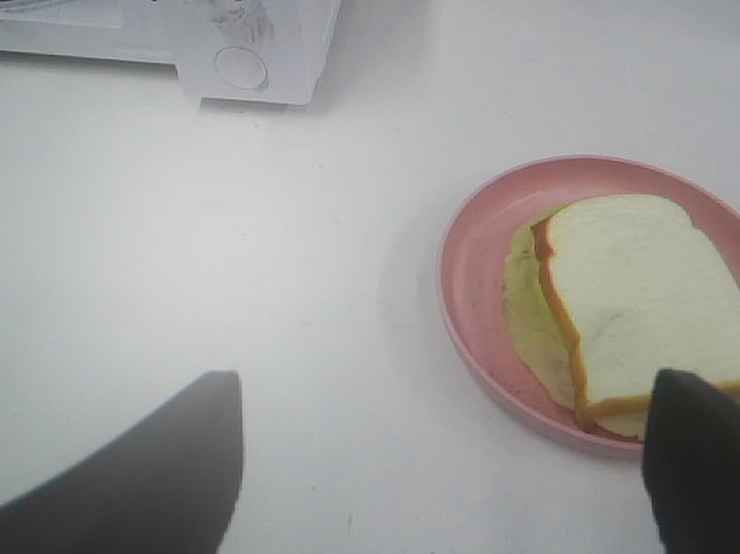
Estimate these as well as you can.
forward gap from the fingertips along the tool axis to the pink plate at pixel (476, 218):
0.325 m
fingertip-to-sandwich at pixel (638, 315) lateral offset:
right by 0.106 m
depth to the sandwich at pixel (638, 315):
0.369 m
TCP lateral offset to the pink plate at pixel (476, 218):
right by 0.026 m
